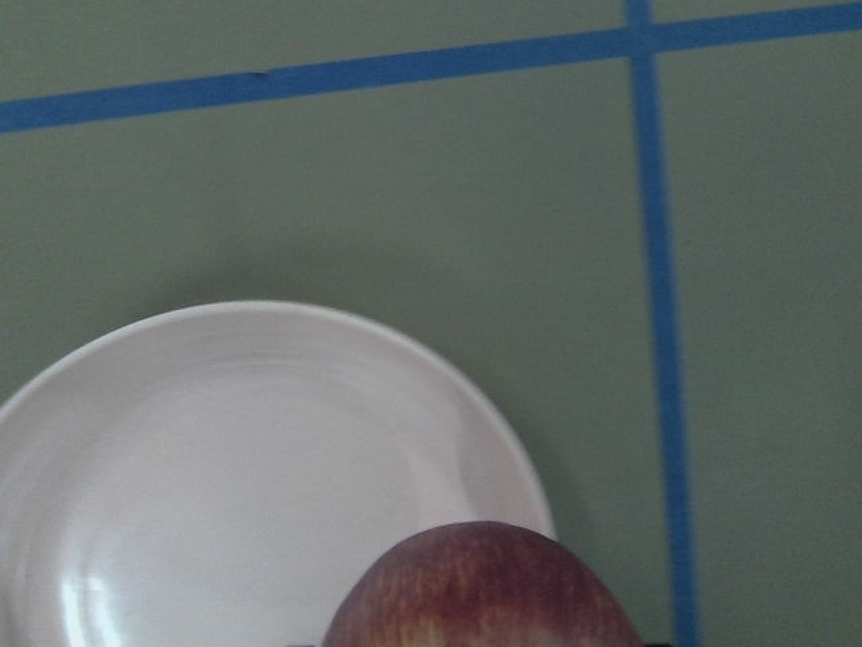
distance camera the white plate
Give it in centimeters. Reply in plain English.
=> From the viewpoint of this photo, the white plate is 22.3 centimetres away.
